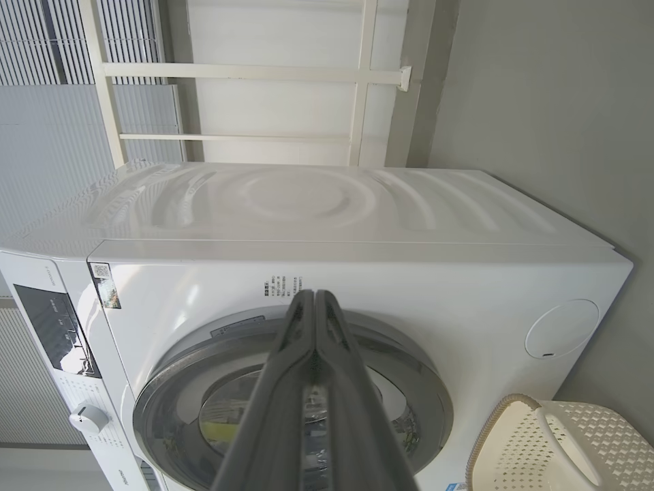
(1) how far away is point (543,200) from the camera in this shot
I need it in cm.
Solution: 58.8
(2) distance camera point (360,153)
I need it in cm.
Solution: 113.2
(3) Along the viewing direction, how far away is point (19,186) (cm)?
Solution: 103.7
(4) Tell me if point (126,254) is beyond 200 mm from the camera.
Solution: Yes.
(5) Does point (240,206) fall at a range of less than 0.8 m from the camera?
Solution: Yes.
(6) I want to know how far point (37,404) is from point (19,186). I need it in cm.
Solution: 118.7
